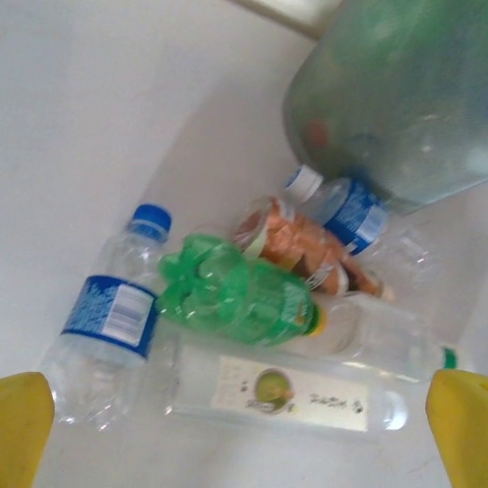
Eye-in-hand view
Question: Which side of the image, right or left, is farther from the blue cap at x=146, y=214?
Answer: right

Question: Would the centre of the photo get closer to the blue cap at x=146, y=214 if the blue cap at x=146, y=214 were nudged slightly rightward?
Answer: yes

